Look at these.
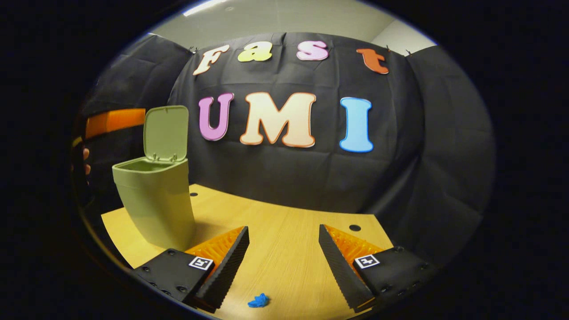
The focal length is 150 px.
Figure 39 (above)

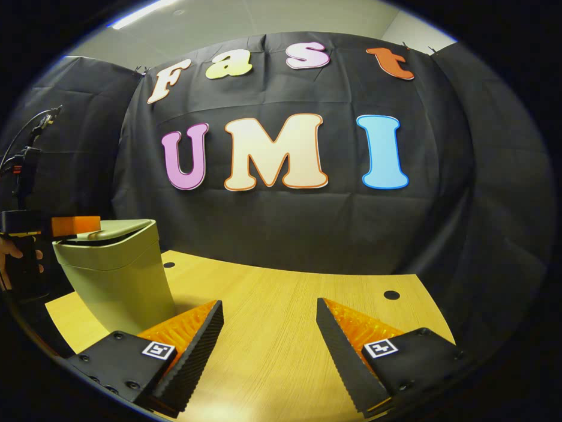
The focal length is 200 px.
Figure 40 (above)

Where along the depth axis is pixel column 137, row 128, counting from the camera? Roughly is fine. 738 mm.
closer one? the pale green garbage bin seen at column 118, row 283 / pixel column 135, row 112 The pale green garbage bin seen at column 118, row 283.
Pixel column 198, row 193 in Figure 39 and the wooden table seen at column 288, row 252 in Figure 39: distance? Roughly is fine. 605 mm.
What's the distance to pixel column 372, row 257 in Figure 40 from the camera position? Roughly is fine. 602 mm.
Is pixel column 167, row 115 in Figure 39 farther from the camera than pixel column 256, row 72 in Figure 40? No.
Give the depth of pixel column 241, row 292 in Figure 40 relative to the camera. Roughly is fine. 527 mm.
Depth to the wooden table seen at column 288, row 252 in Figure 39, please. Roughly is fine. 361 mm.
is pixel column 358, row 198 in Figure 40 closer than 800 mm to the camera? Yes.
